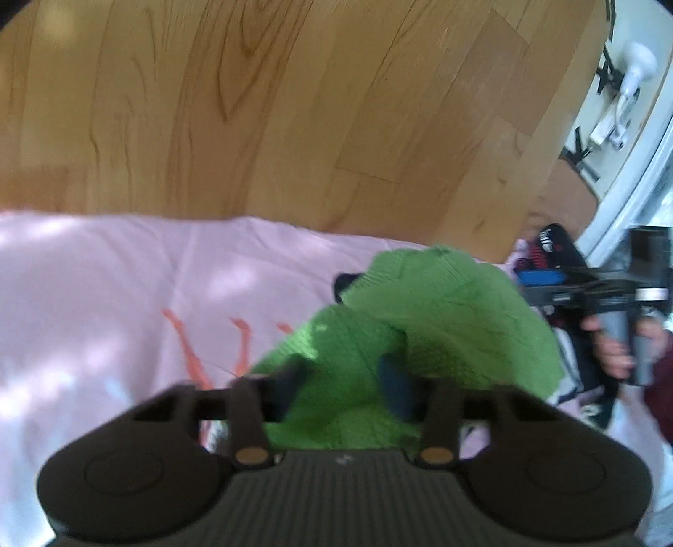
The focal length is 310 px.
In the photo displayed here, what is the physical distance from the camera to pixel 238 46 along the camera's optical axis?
0.21 metres

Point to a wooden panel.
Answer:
(274, 105)

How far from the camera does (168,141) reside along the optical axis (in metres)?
0.26

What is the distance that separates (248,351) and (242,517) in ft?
0.56

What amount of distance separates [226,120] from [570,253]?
534mm

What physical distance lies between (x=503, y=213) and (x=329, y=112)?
335 mm

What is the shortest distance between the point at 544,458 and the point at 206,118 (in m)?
0.34

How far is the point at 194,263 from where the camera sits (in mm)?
241

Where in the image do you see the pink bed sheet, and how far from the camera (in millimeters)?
[105, 294], 180 millimeters

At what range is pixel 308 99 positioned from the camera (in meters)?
0.28

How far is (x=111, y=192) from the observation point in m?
0.26

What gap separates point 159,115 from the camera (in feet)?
0.76

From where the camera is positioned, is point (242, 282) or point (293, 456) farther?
point (242, 282)

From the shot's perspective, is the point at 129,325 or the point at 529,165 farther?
the point at 529,165

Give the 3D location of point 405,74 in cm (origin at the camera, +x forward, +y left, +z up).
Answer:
(28.1, -6.7, 23.4)

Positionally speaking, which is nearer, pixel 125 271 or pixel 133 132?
pixel 125 271

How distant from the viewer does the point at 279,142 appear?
304 mm

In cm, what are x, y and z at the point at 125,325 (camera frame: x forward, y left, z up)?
(17.2, 14.7, -2.5)

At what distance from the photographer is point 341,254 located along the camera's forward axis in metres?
0.34
